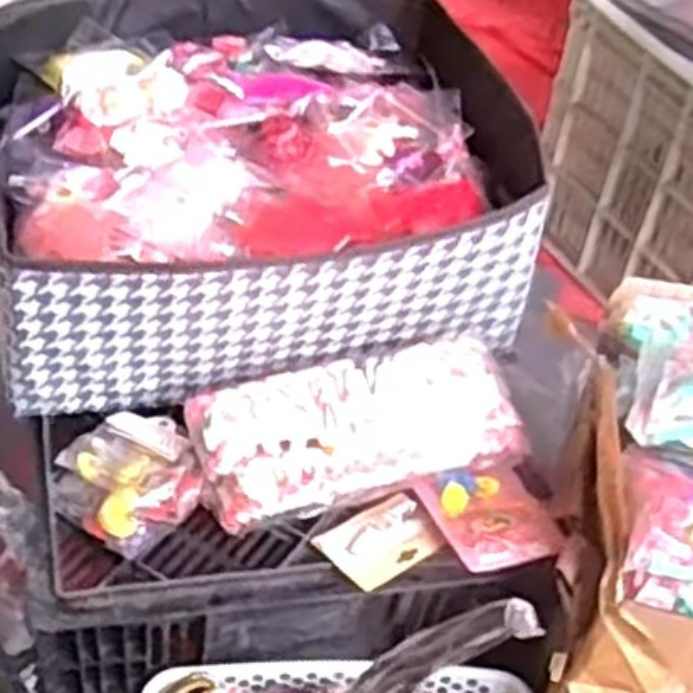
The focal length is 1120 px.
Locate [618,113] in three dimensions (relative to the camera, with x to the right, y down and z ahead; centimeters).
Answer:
(27.8, -23.9, 120.3)

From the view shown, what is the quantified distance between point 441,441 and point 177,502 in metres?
0.19

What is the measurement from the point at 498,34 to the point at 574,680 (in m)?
1.32

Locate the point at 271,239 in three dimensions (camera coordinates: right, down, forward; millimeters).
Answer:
(-53, -75, 798)

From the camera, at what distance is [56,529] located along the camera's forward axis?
0.79 meters

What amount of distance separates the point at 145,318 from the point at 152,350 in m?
0.04

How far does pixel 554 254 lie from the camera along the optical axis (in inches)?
52.81

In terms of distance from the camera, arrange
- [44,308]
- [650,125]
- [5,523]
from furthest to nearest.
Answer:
[650,125] > [5,523] > [44,308]

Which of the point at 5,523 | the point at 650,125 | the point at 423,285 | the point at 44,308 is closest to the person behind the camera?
the point at 44,308

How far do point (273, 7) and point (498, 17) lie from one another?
88.2 centimetres

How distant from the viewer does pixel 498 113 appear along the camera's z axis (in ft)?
2.99

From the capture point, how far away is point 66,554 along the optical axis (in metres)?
0.79

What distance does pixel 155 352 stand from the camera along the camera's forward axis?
2.634ft

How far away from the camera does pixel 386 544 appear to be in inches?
31.64

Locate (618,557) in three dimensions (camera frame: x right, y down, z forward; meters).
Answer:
(0.171, 0.134, 0.716)

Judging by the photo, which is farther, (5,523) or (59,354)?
(5,523)

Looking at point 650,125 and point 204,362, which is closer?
point 204,362

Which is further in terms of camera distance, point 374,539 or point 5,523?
point 5,523

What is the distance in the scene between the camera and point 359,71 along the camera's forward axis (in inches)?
39.05

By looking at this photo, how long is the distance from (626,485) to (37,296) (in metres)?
0.41

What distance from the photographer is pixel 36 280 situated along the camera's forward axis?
0.73 metres

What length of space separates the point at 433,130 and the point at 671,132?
34.7cm

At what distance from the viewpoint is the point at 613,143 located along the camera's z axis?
4.021ft
